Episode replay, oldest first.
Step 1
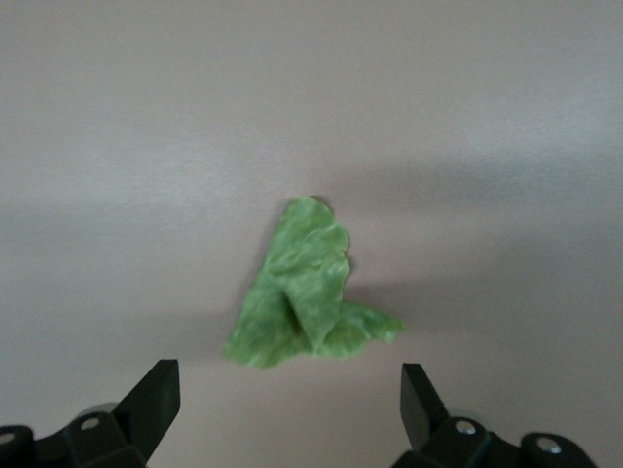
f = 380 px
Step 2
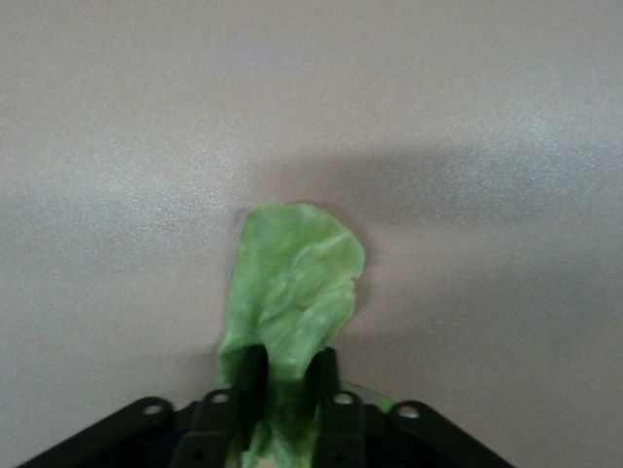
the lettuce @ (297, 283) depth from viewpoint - 5.3 inches
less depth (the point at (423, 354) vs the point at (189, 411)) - The point at (189, 411)
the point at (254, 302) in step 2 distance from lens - 5.4 inches
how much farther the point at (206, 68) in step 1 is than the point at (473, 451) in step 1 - 5.7 inches
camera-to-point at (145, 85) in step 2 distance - 5.6 inches
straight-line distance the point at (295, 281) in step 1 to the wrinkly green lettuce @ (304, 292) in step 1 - 0.4 inches
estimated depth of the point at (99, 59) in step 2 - 5.6 inches
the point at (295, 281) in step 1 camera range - 9.3 inches
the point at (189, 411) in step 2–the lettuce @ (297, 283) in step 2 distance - 2.1 inches
